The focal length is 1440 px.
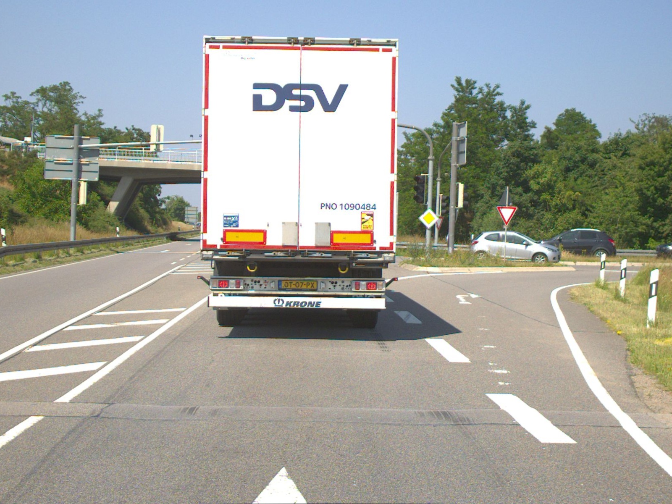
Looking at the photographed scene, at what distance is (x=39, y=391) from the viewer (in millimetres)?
12819

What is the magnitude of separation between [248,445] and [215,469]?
0.92 metres

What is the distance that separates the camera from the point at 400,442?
10266mm

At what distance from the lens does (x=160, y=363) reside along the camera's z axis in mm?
15390

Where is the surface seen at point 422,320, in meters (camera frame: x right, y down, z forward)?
(1.42, 1.12, 23.56)

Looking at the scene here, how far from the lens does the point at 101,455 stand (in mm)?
9412

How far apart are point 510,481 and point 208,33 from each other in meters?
10.8

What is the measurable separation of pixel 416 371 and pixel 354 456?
5.78m

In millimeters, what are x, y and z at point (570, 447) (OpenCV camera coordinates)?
(1657, 1370, 10184)

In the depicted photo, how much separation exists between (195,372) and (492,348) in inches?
195

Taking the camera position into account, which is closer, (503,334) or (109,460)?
(109,460)

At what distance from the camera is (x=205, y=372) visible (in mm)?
14914

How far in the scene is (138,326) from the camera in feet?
68.2

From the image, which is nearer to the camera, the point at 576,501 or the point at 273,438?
the point at 576,501

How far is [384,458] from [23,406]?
365cm

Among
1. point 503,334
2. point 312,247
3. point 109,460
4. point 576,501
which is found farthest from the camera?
point 503,334

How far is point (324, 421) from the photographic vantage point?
1122 centimetres

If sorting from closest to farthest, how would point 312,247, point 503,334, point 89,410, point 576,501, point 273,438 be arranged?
point 576,501
point 273,438
point 89,410
point 312,247
point 503,334

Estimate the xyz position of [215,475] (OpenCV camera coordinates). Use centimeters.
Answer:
(-73, 135, 873)

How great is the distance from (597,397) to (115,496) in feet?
21.0

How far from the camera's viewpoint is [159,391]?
42.9 ft

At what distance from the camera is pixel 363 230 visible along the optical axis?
1892 centimetres
